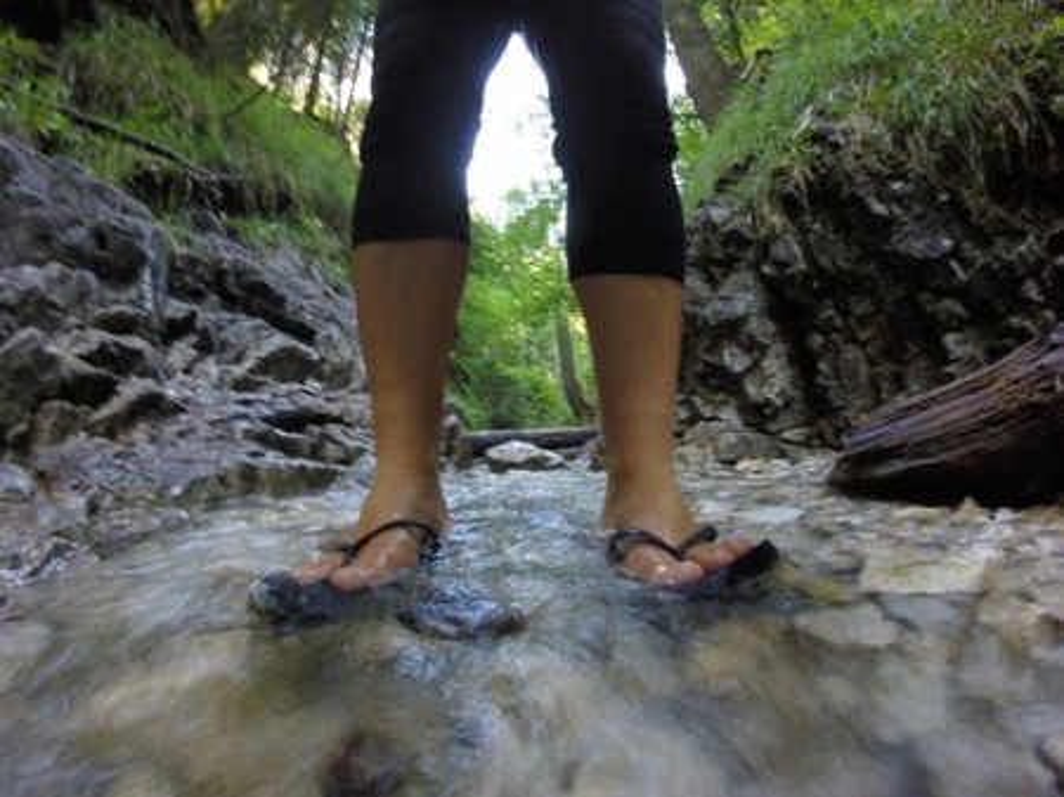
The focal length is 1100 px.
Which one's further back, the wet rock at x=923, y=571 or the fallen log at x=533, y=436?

Farther: the fallen log

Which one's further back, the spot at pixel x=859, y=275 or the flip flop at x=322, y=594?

Farther: the spot at pixel x=859, y=275

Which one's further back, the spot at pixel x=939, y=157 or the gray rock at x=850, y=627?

Farther: the spot at pixel x=939, y=157

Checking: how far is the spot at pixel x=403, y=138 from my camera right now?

104 centimetres.

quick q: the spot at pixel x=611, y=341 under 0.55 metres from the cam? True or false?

False

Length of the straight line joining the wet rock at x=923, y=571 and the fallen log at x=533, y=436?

234 centimetres

